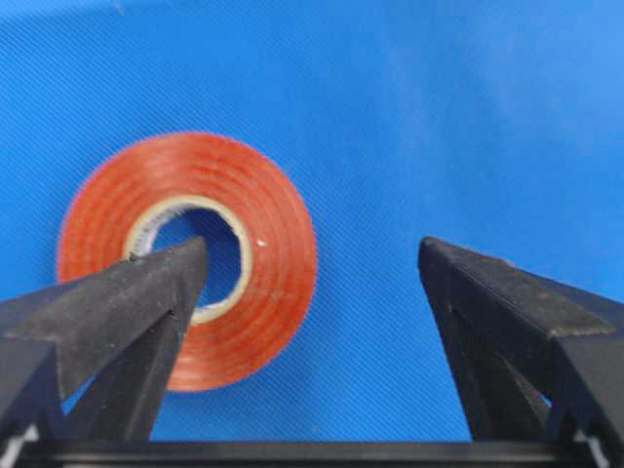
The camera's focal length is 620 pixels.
| estimated depth of the spot at (440, 292) (centimeters) | 14.7 |
| camera-to-spot at (277, 75) distance (centimeters) | 20.9 |
| the spot at (234, 345) observed depth (centimeters) | 18.2 |
| the spot at (195, 63) z distance from camera (centimeters) | 20.9 |
| camera-to-spot at (320, 364) distance (centimeters) | 20.3 |
| the spot at (254, 152) observed depth (centimeters) | 18.5 |
| depth of the spot at (46, 111) (centimeters) | 20.7 |
